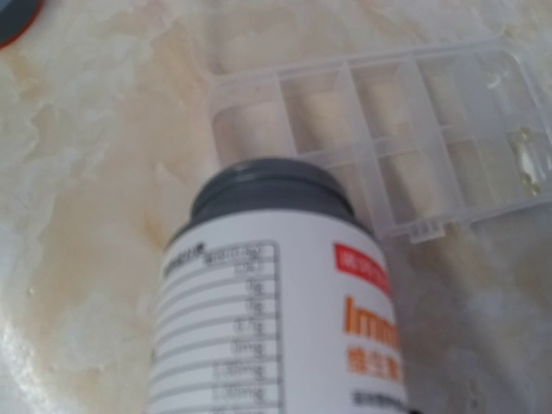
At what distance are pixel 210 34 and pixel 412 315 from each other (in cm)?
13.3

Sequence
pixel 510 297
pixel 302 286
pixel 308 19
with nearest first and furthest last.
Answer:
pixel 302 286 < pixel 510 297 < pixel 308 19

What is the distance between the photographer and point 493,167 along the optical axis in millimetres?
165

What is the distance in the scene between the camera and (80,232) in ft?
0.486

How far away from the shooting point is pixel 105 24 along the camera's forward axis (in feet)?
0.554

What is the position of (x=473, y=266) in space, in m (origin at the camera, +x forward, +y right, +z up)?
(0.155, 0.075, -0.022)

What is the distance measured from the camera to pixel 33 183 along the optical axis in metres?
0.151

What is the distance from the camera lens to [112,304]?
0.143 m

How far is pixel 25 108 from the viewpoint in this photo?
15.8 cm

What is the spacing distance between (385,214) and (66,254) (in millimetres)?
115

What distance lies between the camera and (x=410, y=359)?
0.476 feet

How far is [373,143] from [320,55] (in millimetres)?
42

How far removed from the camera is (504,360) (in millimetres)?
147

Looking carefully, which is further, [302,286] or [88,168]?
[88,168]

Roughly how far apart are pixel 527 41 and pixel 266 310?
186mm

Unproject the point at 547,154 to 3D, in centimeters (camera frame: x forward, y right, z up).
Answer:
(16.8, 11.7, 2.2)

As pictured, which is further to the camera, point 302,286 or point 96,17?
point 96,17

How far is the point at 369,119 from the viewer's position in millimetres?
166

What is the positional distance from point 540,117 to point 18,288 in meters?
0.220

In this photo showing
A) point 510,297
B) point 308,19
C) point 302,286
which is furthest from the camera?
point 308,19

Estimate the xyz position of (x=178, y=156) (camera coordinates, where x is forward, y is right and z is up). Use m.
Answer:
(0.157, -0.034, 0.018)

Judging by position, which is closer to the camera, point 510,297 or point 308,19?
point 510,297

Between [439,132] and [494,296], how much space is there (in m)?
0.067
